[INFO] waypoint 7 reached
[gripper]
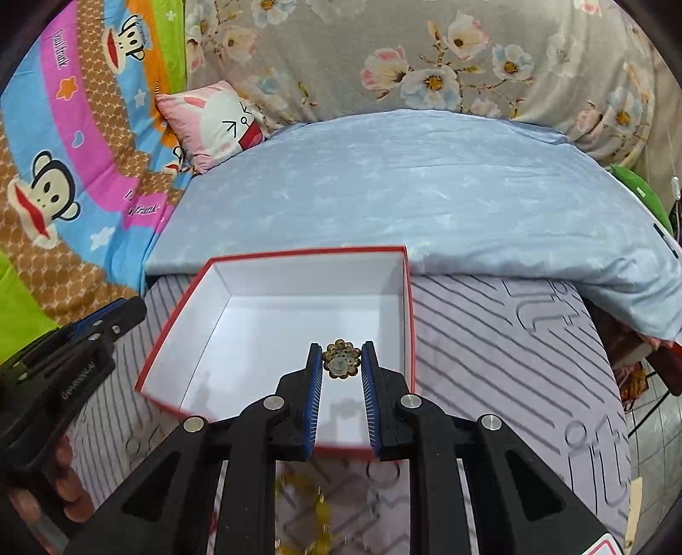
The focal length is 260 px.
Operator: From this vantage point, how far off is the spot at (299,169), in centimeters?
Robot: 54.1
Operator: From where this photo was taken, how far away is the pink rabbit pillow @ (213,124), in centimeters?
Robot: 67.5
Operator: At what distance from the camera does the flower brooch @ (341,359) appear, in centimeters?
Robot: 12.4
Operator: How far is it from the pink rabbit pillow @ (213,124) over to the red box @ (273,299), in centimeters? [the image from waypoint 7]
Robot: 74.2
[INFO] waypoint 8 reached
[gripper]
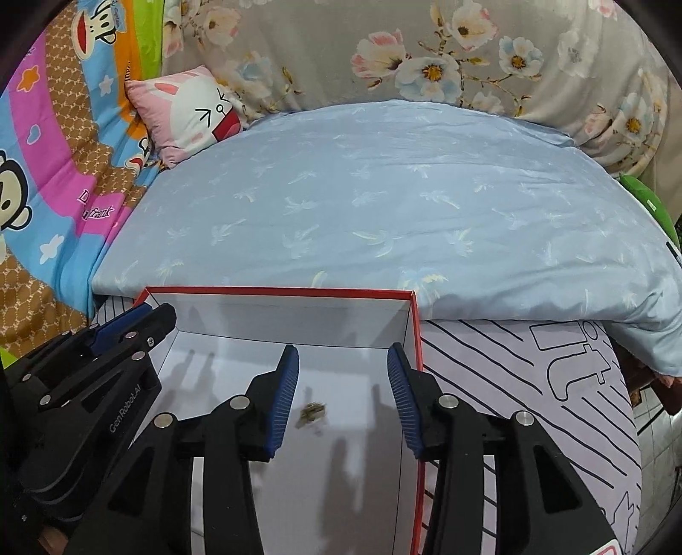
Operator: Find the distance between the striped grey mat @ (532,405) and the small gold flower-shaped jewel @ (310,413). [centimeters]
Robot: 16.9
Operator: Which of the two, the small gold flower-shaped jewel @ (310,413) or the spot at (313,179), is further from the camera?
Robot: spot at (313,179)
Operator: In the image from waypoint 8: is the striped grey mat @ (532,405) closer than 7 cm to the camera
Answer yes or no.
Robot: no
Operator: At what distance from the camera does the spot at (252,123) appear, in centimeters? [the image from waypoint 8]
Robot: 77.3
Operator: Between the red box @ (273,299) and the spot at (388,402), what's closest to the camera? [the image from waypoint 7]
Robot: spot at (388,402)
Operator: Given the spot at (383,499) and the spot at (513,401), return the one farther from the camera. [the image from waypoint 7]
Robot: spot at (513,401)
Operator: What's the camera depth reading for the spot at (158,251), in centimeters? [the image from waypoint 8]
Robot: 28.0
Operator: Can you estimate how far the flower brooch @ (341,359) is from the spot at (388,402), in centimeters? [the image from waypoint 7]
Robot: 4.9
